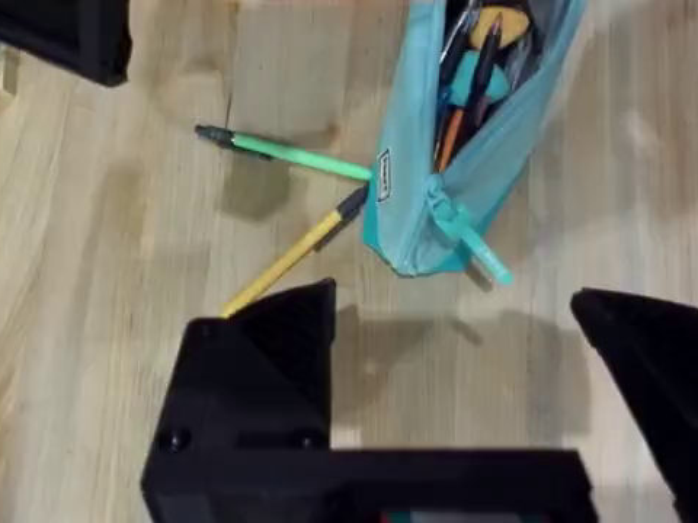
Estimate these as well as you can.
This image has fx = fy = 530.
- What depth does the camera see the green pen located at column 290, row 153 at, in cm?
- Depth: 39 cm.
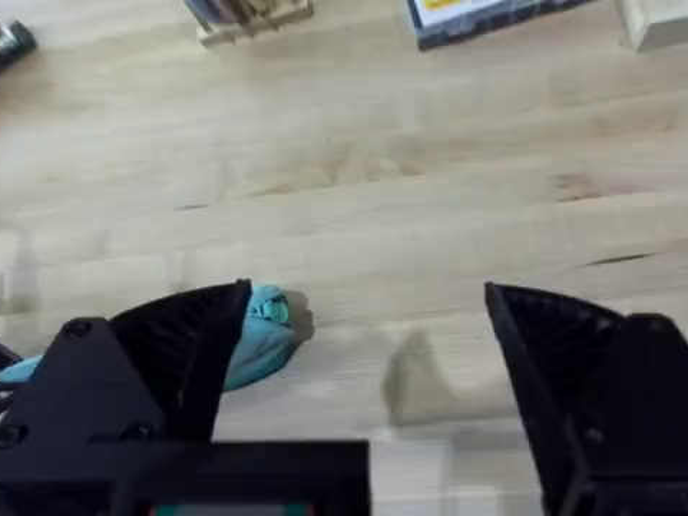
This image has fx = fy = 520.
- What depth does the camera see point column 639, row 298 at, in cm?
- Depth: 43 cm.
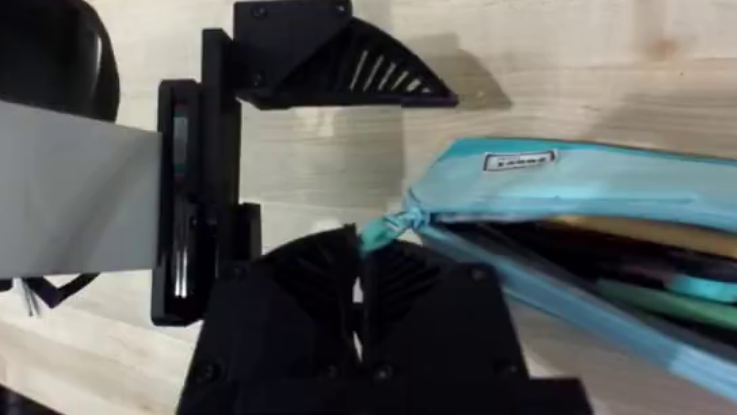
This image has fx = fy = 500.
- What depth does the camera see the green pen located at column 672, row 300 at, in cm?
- Depth: 23 cm.
